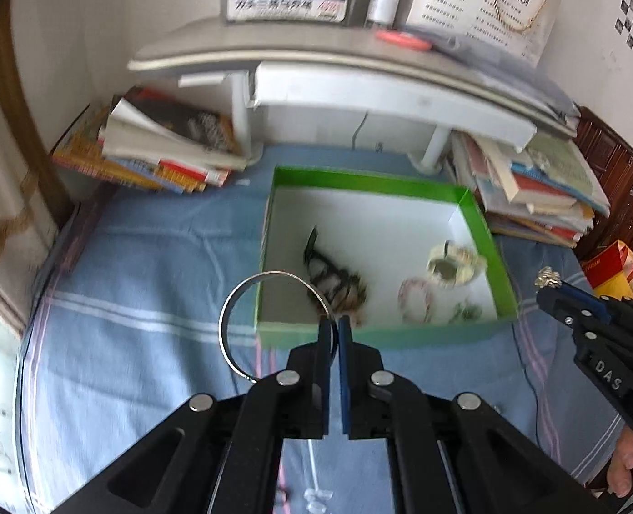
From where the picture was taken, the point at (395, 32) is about 20.6 cm away.
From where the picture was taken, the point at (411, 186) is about 35.7 cm away.
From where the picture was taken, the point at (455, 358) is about 28.9 cm away.
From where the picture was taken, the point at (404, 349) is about 29.3 cm away.
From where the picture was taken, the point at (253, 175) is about 43.2 cm away.
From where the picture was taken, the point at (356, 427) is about 6.7 cm away.
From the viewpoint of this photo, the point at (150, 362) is 25.0 cm away.
